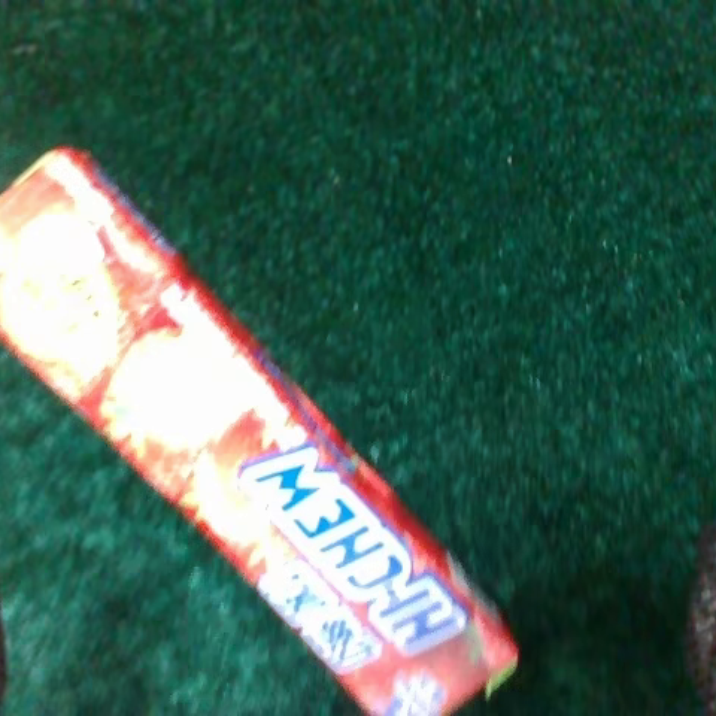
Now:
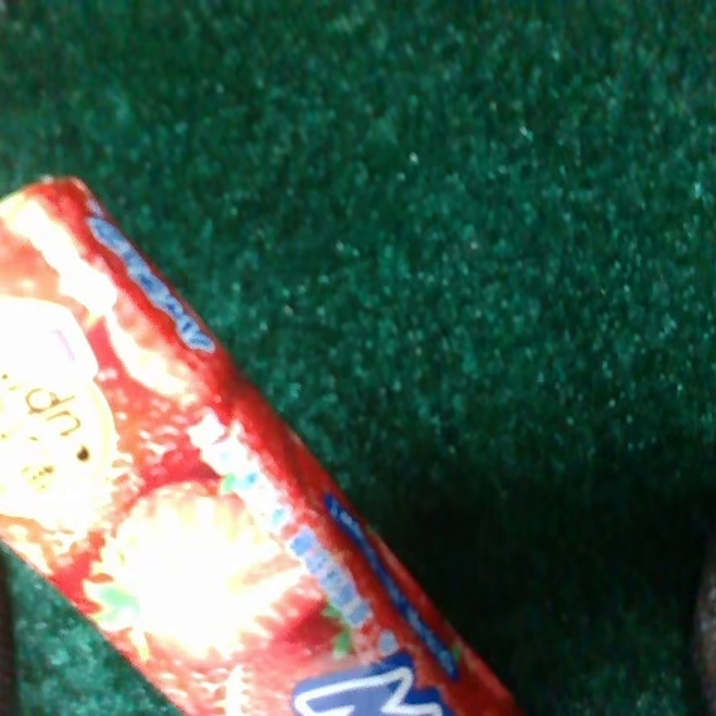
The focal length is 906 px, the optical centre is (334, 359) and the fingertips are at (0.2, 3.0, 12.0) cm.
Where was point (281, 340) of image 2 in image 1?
[220, 253]
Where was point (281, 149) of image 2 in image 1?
[209, 127]
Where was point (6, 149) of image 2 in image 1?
[36, 139]
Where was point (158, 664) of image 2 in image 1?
[150, 462]
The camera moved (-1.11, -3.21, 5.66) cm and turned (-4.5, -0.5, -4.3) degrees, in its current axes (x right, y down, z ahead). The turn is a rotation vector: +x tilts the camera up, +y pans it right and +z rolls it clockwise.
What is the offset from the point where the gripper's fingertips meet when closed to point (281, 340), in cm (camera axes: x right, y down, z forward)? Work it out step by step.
In image 1: (220, 253)
Lens distortion: small
Corrected for the turn = (220, 253) rotated by (4.5, 0.5, 4.3) degrees = (238, 172)
Shift in y = 172 - 340 = -168 px
Pixels from centre = 172 - 359 = -187 px
Depth = (focal length * move down - pixels from centre * move ahead) / shift = (906 * (-3.21) - (-187) * 5.66) / (-168) = (-2908.26 - (-1058.42)) / (-168) = -1849.84 / (-168) = 11.0 cm
Right of the camera = (x - centre x) * depth / focal length = (281 - 334) * 11.0 / 906 = -0.6 cm
Down from the camera = (y - centre y) * depth / focal length = (340 - 359) * 11.0 / 906 = -0.2 cm
From the fingertips = (right, down, depth) - fingertips = (-0.6, -0.2, 11.0) - (0.2, 3.0, 12.0) = (-0.8, -3.2, -1.0) cm
Between the fingers? no
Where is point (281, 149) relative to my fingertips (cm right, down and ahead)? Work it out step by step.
In image 1: (209, 127)
Lens distortion: small
Corrected for the turn = (209, 127) rotated by (4.5, 0.5, 4.3) degrees = (235, 41)
Shift in y = 41 - 149 = -108 px
Pixels from centre = 41 - 359 = -318 px
Depth = (focal length * move down - pixels from centre * move ahead) / shift = (906 * (-3.21) - (-318) * 5.66) / (-108) = (-2908.26 - (-1799.88)) / (-108) = -1108.38 / (-108) = 10.3 cm
Right of the camera = (x - centre x) * depth / focal length = (281 - 334) * 10.3 / 906 = -0.6 cm
Down from the camera = (y - centre y) * depth / focal length = (149 - 359) * 10.3 / 906 = -2.4 cm
From the fingertips = (right, down, depth) - fingertips = (-0.6, -2.4, 10.3) - (0.2, 3.0, 12.0) = (-0.8, -5.4, -1.7) cm
Between the fingers? no
